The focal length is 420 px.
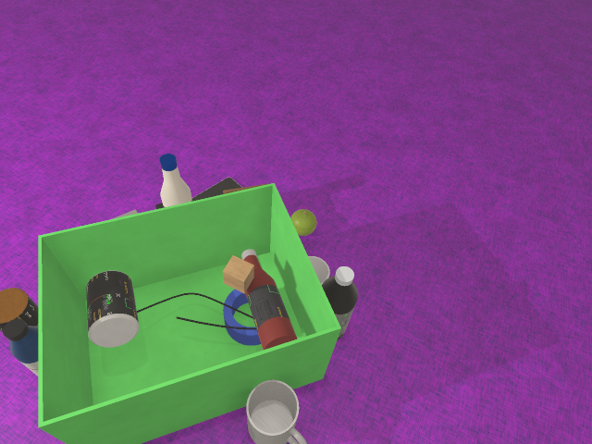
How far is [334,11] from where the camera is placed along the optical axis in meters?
1.684

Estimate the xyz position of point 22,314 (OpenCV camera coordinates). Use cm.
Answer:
(-45.7, 15.4, 69.4)

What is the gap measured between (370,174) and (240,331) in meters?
0.566

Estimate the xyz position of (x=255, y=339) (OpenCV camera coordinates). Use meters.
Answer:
(-0.075, 0.218, 0.781)

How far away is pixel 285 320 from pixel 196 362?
0.202 meters

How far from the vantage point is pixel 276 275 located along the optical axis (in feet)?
2.965

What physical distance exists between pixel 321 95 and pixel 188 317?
32.38 inches

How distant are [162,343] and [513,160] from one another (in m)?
1.035

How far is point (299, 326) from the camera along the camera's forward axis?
834 millimetres

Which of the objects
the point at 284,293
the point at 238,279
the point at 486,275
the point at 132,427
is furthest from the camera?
the point at 486,275

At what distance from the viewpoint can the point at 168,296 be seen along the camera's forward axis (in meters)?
0.854

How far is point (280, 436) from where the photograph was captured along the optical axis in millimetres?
631

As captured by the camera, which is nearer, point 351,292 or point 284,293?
point 351,292

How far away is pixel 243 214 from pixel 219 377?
0.319m

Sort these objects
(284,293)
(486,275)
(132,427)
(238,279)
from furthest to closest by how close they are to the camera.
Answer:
(486,275)
(284,293)
(238,279)
(132,427)

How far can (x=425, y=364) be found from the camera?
0.808 metres

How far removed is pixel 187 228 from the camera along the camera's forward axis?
2.543 ft

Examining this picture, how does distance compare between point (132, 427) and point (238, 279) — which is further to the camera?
point (238, 279)

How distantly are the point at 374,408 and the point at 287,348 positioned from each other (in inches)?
10.64

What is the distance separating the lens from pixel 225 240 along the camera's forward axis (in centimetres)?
84.7

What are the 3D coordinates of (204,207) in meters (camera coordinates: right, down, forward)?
(-0.163, -0.025, 0.750)

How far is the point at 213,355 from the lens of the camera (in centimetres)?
78.5
